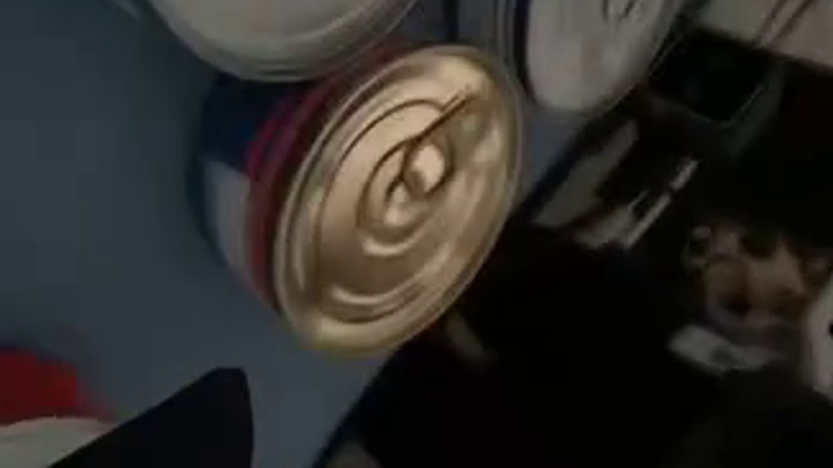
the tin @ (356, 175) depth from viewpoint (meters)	0.198
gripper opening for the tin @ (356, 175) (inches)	3.5
